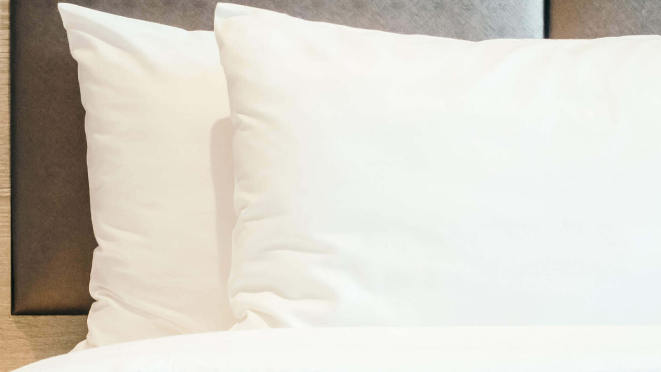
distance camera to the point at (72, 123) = 1.372 m
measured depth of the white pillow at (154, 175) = 1.184 m
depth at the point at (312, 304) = 1.000 m
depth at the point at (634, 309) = 1.003 m
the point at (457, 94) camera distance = 1.065 m
